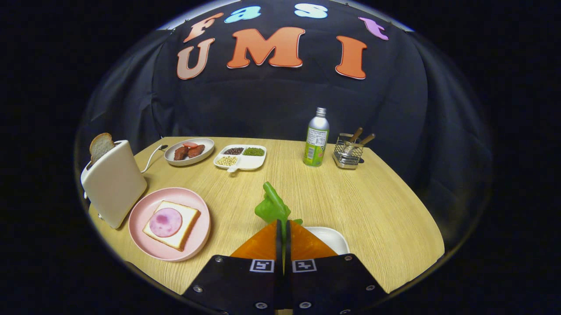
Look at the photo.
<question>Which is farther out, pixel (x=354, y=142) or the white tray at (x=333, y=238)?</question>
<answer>pixel (x=354, y=142)</answer>
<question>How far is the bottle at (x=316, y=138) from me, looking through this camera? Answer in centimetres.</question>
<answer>~41.5 centimetres</answer>
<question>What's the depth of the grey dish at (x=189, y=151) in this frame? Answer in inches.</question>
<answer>~18.6 inches</answer>
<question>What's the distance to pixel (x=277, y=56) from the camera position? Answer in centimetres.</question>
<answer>~49.1 centimetres</answer>
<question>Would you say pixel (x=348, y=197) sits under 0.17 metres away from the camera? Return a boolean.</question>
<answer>false</answer>
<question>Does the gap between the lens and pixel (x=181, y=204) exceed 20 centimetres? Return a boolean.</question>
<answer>true</answer>
